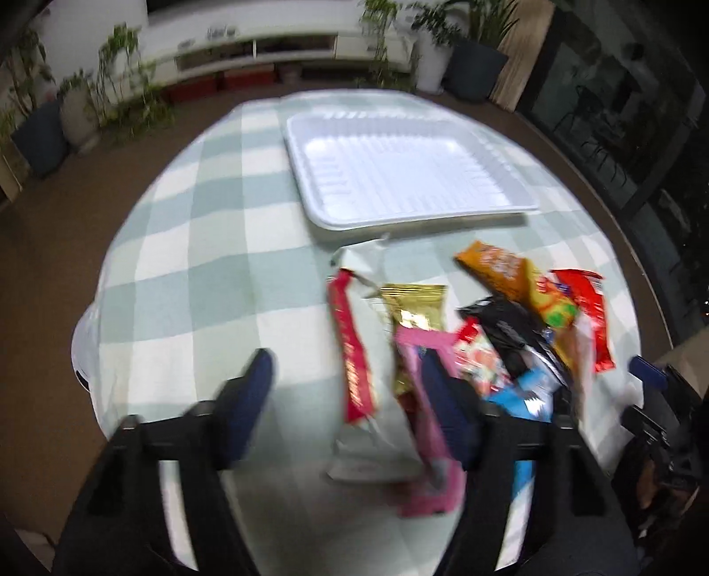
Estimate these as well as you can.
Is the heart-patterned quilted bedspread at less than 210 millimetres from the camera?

No heart-patterned quilted bedspread in view

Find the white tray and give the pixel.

(319, 213)

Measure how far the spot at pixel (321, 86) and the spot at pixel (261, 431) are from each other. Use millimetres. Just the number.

1878

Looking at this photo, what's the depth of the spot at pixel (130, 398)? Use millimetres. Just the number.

138

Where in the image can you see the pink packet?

(421, 412)

